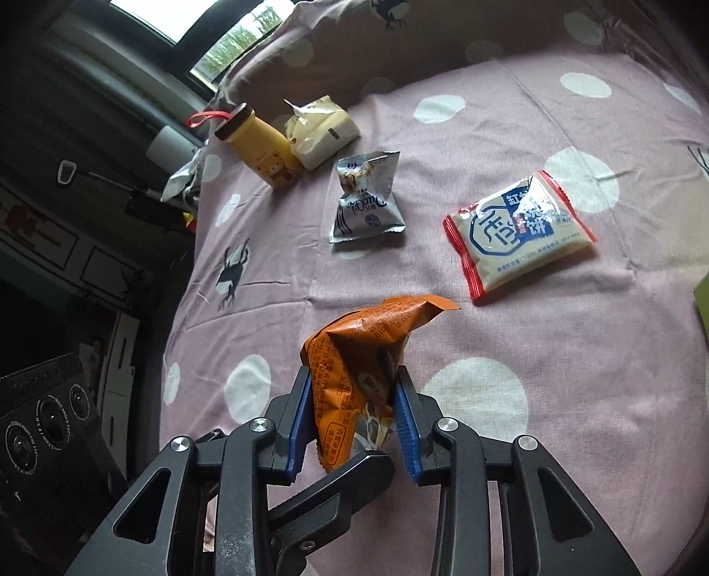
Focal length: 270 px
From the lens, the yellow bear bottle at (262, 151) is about 0.326 metres away.
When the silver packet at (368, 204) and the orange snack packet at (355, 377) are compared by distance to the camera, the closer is the orange snack packet.
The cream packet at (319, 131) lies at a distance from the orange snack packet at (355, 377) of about 0.326 metres.
